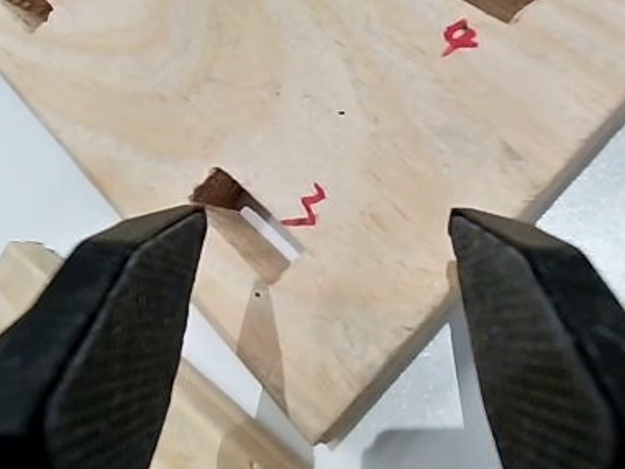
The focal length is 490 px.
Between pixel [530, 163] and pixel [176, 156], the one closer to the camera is pixel [530, 163].
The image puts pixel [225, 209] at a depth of 0.15 metres.
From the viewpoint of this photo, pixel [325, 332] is 0.12 metres away.
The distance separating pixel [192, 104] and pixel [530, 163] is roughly 0.10 metres.
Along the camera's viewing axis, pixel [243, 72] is 0.14 metres out.
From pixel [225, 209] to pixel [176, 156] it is 0.02 metres.
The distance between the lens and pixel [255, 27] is 0.14 metres.
